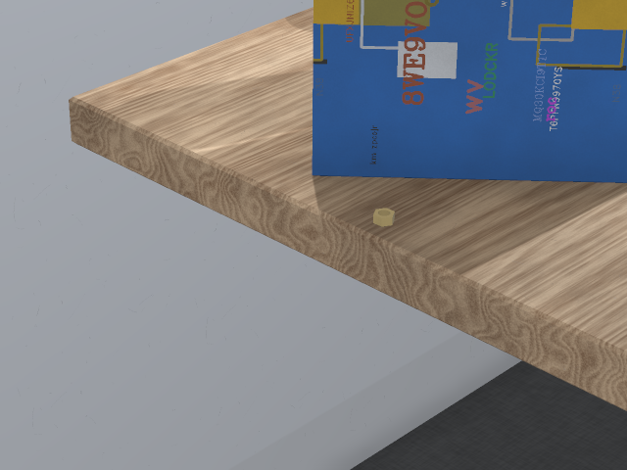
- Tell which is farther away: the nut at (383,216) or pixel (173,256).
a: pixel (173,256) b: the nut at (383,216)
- a
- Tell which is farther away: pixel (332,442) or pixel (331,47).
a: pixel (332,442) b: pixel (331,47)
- a
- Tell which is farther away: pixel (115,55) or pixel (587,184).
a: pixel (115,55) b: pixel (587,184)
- a
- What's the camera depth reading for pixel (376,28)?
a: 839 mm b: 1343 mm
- a
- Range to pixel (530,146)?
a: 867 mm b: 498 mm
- a
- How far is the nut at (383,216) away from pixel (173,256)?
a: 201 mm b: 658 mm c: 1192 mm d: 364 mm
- b
